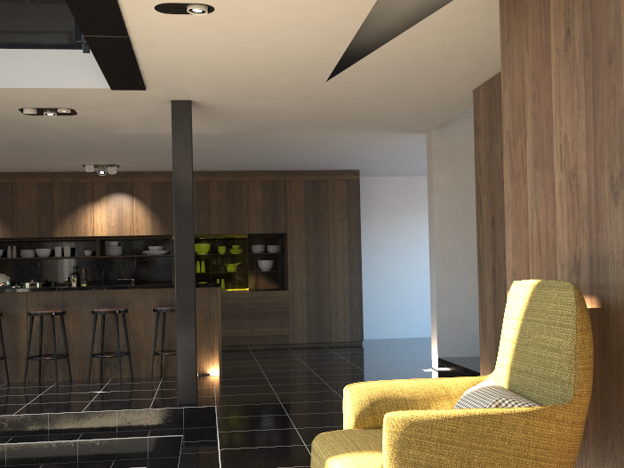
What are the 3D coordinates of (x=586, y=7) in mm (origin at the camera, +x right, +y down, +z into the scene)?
(1094, -904, 3188)

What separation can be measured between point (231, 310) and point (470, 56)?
691 cm

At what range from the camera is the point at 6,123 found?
25.9 ft

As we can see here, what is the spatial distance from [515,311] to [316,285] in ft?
29.0

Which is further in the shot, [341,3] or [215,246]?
[215,246]

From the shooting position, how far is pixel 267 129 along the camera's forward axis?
8.54m

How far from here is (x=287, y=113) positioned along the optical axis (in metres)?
7.71

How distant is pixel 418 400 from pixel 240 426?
9.34ft

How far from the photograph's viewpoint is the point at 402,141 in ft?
31.5

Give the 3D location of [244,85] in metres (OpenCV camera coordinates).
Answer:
(-0.56, -1.22, 6.54)

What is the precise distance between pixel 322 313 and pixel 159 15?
777 centimetres

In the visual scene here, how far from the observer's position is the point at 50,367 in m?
8.67

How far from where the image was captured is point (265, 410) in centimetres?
650

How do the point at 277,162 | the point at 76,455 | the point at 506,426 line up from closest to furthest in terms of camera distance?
the point at 506,426 < the point at 76,455 < the point at 277,162

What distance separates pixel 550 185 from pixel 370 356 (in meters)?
7.12

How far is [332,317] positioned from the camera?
12022 mm

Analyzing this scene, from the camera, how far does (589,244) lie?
3169 mm

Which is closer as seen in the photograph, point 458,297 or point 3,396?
point 3,396

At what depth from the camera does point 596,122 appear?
10.2 feet

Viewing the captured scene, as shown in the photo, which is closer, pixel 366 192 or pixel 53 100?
pixel 53 100

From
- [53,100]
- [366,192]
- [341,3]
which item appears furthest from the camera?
[366,192]

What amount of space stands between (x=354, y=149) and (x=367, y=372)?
296 cm

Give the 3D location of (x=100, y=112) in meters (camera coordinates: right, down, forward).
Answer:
(-2.00, -1.15, 7.45)
